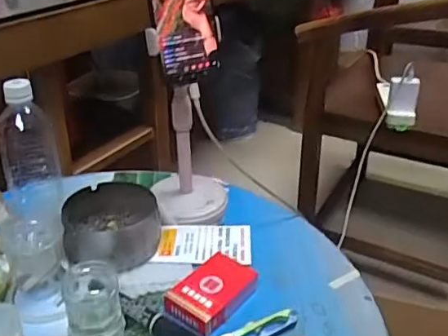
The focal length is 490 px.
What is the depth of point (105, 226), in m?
0.559
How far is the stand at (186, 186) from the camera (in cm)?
61.9
